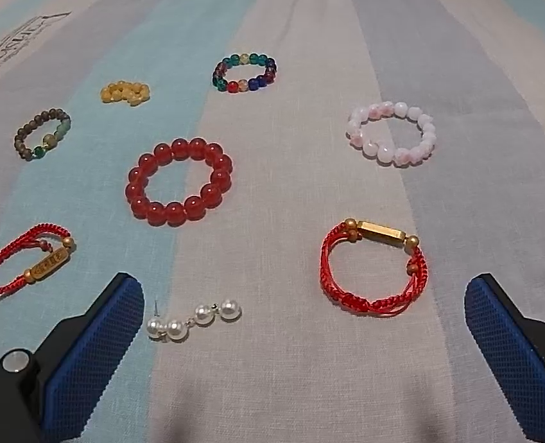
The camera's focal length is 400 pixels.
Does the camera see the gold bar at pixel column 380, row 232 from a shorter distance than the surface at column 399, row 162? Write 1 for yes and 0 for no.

1

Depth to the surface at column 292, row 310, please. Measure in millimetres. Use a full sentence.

The scene depth at the surface at column 292, row 310 is 206 mm.

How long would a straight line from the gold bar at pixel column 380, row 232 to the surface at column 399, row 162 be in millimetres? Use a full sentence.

The straight-line distance between the gold bar at pixel column 380, row 232 and the surface at column 399, row 162 is 67 mm.

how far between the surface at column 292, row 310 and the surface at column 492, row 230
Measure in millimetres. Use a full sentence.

The vector from the surface at column 292, row 310 to the surface at column 492, row 230 has a length of 137 mm.

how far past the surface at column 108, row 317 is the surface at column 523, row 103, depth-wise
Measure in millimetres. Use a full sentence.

Relative to the camera, the surface at column 523, row 103 is deeper than the surface at column 108, row 317 by 218 mm.

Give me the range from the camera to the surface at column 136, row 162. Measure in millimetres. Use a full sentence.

Seen from the camera, the surface at column 136, row 162 lies at a depth of 283 mm.

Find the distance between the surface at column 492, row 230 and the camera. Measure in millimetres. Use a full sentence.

Seen from the camera, the surface at column 492, row 230 lies at a depth of 226 mm.

